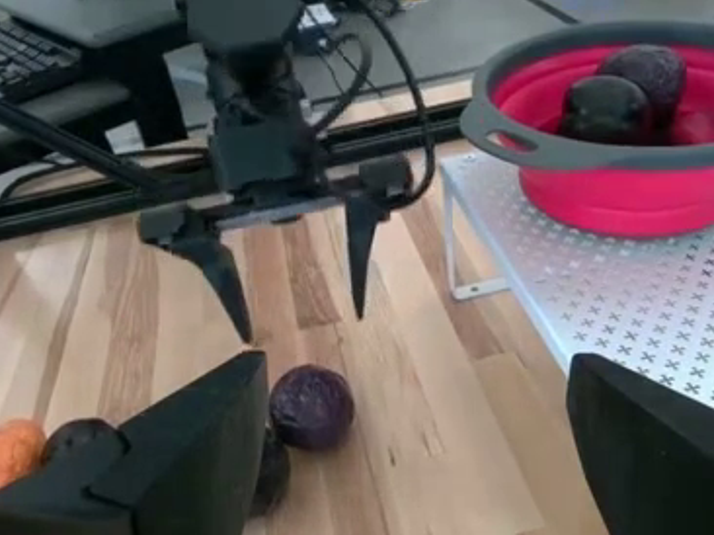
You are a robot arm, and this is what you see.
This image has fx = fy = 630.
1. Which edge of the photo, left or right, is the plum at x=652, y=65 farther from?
Left.
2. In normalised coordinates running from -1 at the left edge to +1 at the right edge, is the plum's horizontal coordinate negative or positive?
Positive.
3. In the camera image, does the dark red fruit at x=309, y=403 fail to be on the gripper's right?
Yes.
